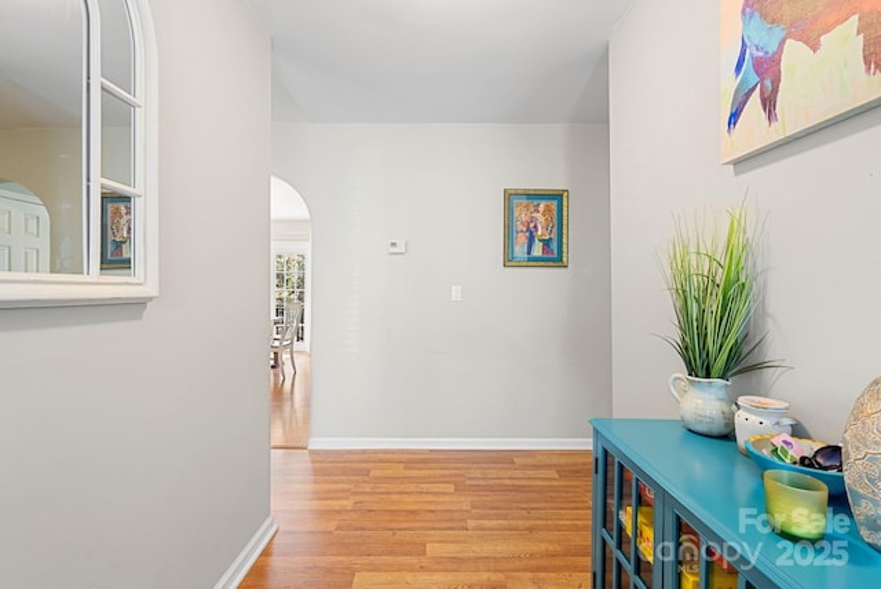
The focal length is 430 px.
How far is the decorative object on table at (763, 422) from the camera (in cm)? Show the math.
Opposite edges: (733, 423), (796, 423)
Real size ≈ 14.7 cm
Size in the image = 796 - 733 = 63 px
Distance = focal length · real size / size in the image = 430 · 14.7 / 63 = 100.3 cm
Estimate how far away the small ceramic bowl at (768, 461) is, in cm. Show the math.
Opposite edges: (745, 441), (843, 493)
Real size ≈ 22.7 cm
Size in the image = √((843 - 745)² + (493 - 441)²) = 111 px
Distance = focal length · real size / size in the image = 430 · 22.7 / 111 = 87.9 cm
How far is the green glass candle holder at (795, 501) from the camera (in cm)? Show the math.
Opposite edges: (795, 472), (795, 539)
Real size ≈ 11.3 cm
Size in the image = 539 - 472 = 67 px
Distance = focal length · real size / size in the image = 430 · 11.3 / 67 = 72.5 cm
